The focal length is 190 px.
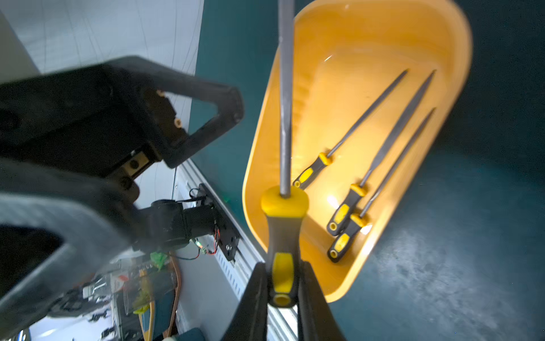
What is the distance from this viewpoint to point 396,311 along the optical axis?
183 millimetres

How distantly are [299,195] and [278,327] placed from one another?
42 millimetres

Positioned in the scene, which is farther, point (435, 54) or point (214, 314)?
point (214, 314)

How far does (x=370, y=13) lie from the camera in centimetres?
17.8

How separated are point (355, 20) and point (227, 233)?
370mm

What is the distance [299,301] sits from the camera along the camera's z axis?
68 millimetres

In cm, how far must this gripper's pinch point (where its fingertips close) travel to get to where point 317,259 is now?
14.9

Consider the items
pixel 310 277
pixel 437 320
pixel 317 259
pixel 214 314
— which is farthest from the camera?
pixel 214 314

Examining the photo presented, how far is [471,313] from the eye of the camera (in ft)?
0.489

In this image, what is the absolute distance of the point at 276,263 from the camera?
2.97 inches

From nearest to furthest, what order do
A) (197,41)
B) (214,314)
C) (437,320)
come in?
(437,320) < (214,314) < (197,41)

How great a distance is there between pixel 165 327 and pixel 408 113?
0.875 meters

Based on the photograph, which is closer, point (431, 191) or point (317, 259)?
point (431, 191)

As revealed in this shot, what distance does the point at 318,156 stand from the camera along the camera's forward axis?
0.800ft

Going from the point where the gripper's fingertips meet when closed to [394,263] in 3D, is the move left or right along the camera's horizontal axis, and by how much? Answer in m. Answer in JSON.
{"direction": "right", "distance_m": 0.117}

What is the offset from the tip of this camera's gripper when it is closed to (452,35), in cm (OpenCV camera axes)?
(10.0, -12.0, 1.1)

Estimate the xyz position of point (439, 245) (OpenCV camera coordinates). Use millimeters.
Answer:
(142, 61, 162)

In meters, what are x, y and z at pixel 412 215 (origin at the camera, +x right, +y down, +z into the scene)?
(0.128, 0.040, 0.175)

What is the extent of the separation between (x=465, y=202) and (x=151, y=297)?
74.2cm

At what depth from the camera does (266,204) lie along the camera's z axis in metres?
0.074

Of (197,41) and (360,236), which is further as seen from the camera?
(197,41)

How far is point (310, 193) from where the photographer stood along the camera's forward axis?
0.825ft

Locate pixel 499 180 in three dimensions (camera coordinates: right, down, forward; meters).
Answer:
(0.166, 0.008, 0.139)

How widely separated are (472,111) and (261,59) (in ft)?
0.909

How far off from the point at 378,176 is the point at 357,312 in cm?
14.1

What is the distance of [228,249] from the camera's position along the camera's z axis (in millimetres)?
381

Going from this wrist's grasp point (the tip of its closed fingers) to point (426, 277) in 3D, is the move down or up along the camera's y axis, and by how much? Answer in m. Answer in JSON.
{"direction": "down", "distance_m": 0.038}
